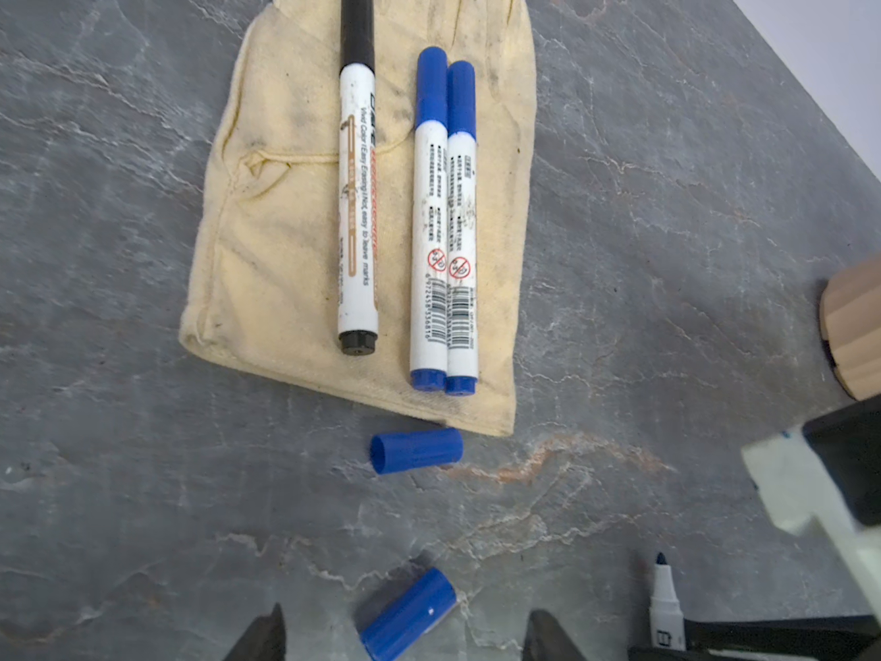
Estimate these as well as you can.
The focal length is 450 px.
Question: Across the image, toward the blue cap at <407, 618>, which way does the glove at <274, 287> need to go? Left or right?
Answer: right

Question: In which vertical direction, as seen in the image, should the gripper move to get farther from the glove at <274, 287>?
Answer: down

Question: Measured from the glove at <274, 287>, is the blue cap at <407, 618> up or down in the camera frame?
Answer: down

